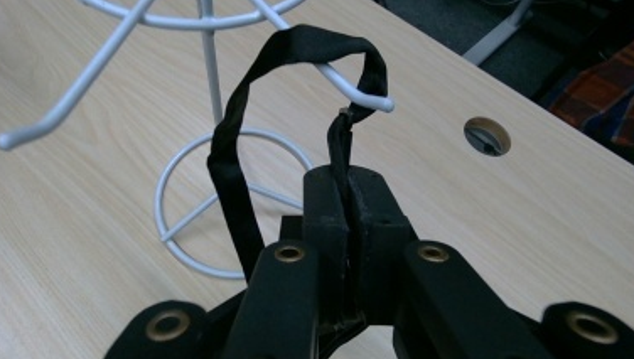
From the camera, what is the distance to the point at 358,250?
0.081m

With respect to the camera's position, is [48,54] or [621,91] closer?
[48,54]

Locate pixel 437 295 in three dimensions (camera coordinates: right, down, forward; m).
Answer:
(0.020, 0.019, 0.061)

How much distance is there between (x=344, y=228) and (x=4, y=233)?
0.306 meters

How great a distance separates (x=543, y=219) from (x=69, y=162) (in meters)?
0.419

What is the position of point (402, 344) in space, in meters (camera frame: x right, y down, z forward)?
(0.017, 0.034, 0.075)

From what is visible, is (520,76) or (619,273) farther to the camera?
(520,76)

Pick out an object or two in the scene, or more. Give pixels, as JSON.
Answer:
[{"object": "black strap", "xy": [231, 174]}]

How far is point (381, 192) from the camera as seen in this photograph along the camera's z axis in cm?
9.1

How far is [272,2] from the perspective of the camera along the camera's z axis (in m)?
0.436

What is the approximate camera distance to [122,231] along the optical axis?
11.00 inches

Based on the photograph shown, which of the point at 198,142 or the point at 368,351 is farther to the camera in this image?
the point at 198,142

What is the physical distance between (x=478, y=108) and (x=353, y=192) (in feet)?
1.161

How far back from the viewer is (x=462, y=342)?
0.167 feet

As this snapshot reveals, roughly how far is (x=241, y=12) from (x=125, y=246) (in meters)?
0.294

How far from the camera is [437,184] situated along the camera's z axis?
1.118 ft

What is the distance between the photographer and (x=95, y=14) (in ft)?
1.280

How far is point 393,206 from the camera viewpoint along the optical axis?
0.085 metres
